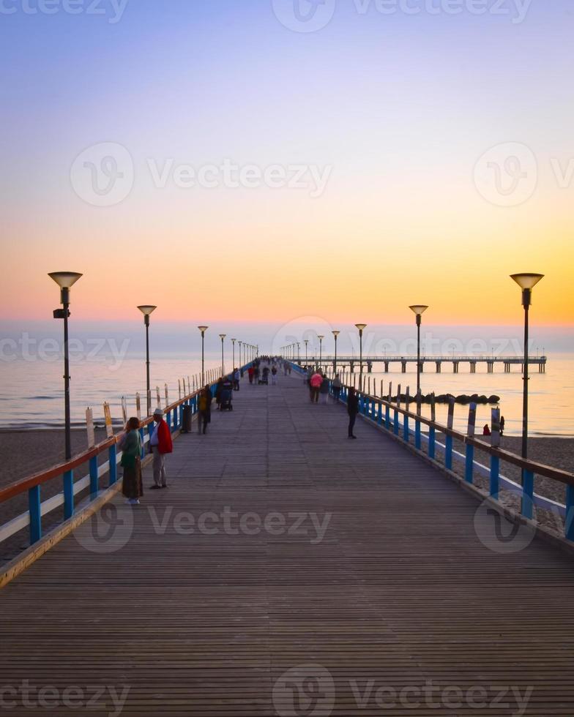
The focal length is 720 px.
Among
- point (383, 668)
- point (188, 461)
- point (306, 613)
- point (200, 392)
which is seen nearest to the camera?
point (383, 668)

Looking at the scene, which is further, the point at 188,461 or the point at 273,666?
the point at 188,461

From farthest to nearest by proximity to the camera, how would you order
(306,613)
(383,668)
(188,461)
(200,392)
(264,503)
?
1. (200,392)
2. (188,461)
3. (264,503)
4. (306,613)
5. (383,668)

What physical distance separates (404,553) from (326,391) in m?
24.8

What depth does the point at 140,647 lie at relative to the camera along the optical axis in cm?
550

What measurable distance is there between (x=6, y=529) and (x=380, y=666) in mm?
4133

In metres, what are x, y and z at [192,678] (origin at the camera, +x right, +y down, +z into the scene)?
(-0.65, 2.22, 4.99)

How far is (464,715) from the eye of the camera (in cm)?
453

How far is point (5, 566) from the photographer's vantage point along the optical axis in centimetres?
720

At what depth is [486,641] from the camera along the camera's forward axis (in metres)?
5.66

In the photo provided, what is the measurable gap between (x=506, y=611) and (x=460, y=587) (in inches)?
28.9

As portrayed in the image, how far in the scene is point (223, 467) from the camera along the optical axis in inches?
587

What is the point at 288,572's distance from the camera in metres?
7.51

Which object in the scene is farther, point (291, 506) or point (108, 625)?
point (291, 506)

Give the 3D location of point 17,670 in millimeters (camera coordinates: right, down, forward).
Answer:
(-1898, 2202, 5082)

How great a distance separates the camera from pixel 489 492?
1166 cm

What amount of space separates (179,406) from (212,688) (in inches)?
716

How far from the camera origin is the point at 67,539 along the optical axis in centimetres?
885

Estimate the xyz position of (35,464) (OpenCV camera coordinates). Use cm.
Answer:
(-956, 405, 2741)

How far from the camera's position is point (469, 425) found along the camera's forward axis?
12.9m

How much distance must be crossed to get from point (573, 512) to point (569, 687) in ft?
11.5

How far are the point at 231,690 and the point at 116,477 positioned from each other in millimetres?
8519

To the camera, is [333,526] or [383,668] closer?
[383,668]
